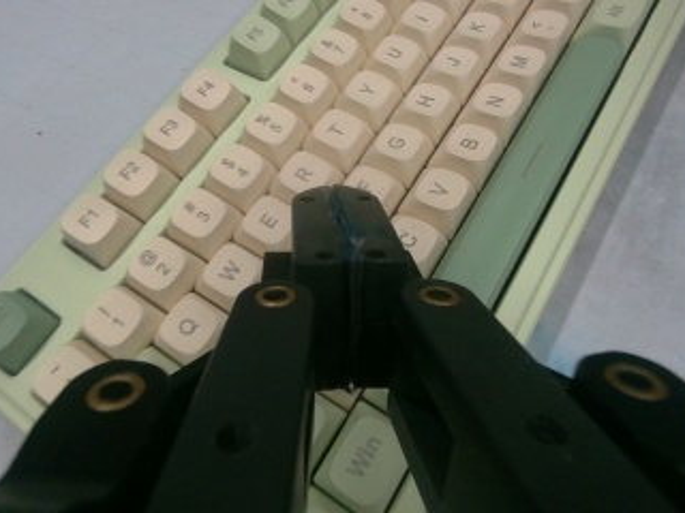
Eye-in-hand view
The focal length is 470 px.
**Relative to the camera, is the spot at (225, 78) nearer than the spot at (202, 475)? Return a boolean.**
False

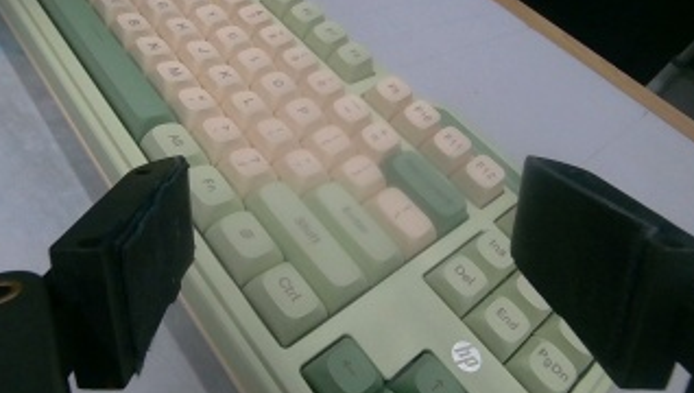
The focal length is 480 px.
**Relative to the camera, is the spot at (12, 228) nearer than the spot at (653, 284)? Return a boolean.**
False

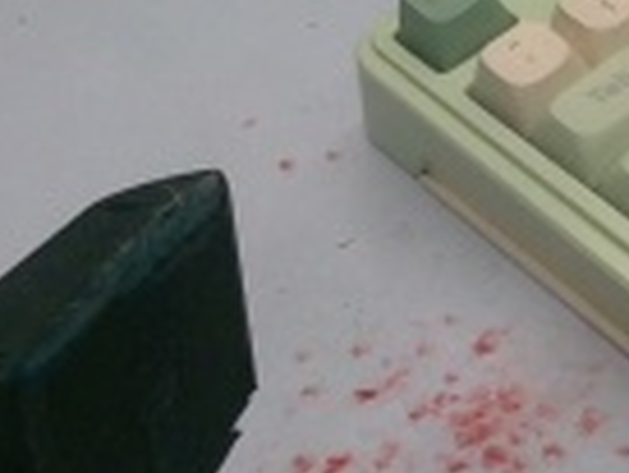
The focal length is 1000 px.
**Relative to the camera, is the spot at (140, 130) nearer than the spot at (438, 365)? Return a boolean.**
False

